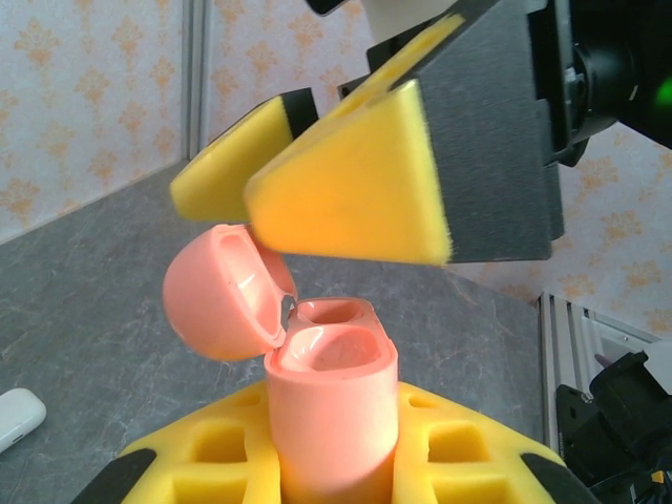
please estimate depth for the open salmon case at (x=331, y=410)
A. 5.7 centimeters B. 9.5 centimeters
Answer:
A.
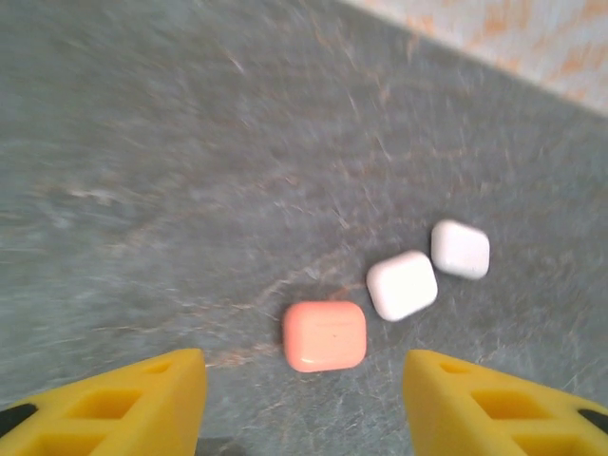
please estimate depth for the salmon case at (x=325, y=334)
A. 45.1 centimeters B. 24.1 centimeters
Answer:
B.
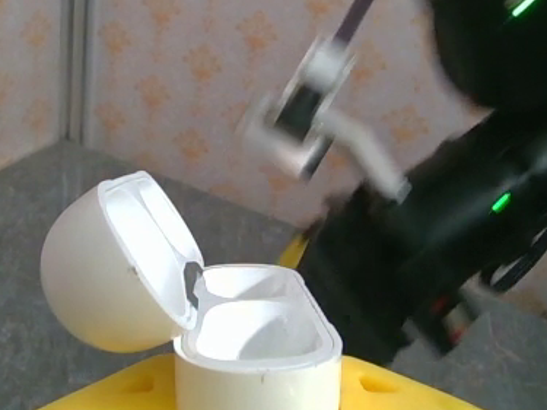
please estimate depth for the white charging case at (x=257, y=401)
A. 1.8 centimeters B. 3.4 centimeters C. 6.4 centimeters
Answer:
C.
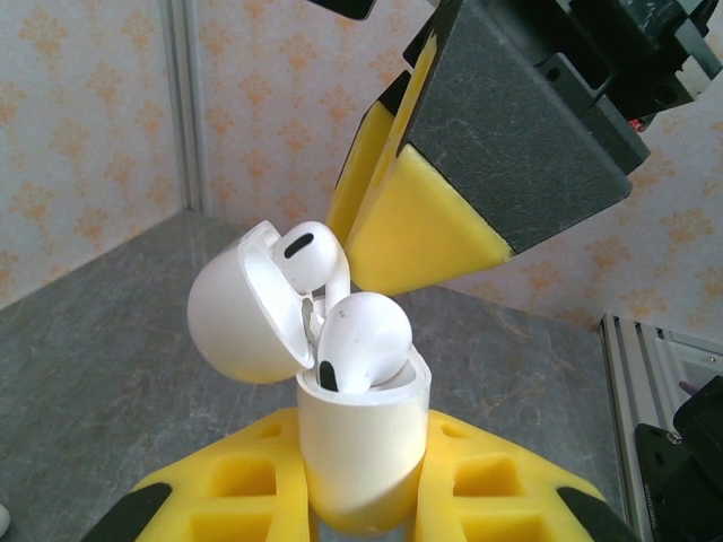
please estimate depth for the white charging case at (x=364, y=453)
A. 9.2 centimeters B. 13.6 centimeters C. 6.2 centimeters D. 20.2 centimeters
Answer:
C.
